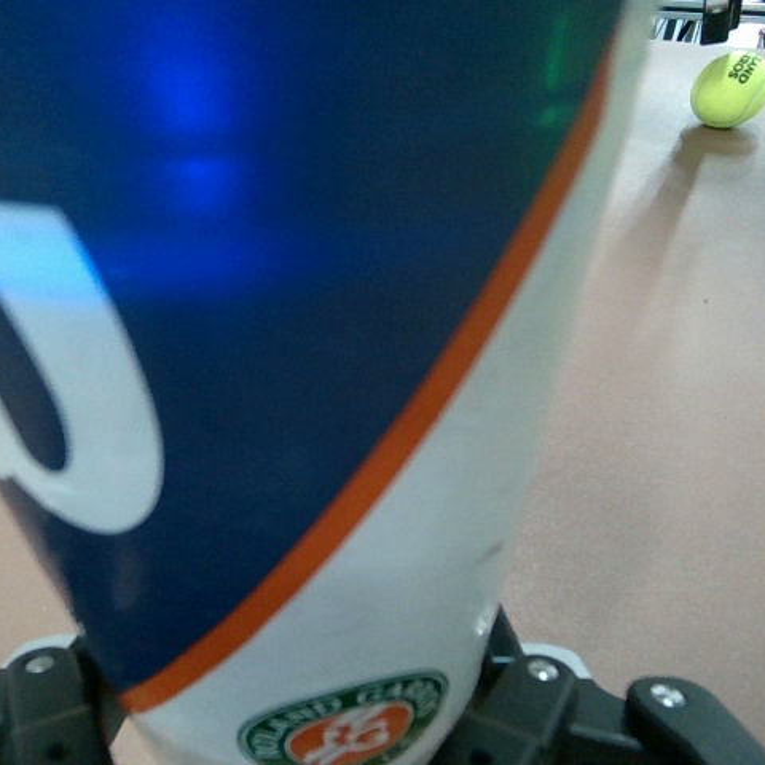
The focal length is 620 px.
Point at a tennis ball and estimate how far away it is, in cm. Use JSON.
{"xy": [730, 88], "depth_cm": 59.9}
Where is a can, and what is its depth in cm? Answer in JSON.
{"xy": [313, 319], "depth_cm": 4.7}
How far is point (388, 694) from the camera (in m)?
0.079
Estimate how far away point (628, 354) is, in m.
0.342
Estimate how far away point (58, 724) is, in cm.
8.7
